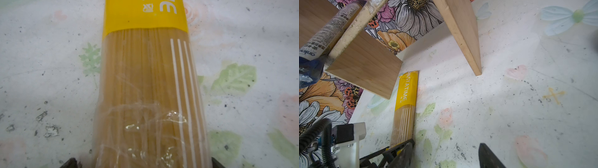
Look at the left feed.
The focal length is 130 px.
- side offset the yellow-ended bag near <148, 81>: right: 0.5 centimetres
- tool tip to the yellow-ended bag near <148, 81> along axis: 2.1 centimetres
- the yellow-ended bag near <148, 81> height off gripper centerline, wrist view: up: 5.4 centimetres
